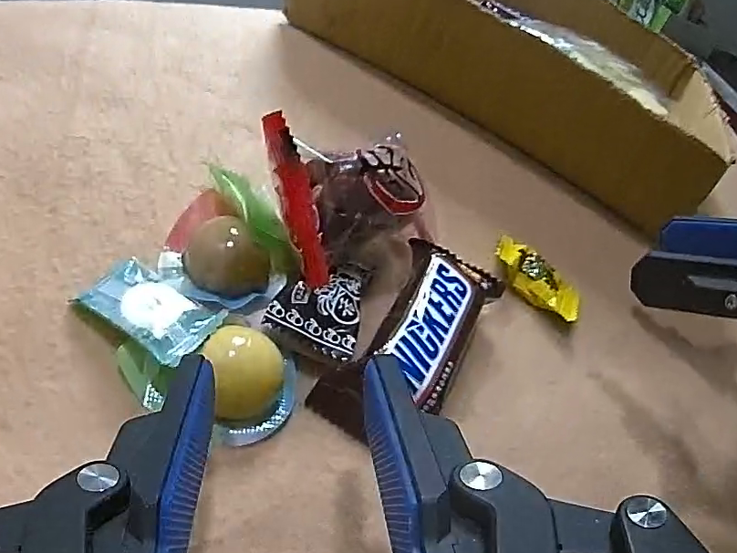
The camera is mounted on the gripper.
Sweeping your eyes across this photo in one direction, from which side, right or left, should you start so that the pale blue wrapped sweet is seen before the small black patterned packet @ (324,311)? left
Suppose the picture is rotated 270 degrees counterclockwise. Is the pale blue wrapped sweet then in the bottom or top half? top
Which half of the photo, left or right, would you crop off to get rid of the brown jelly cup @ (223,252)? left
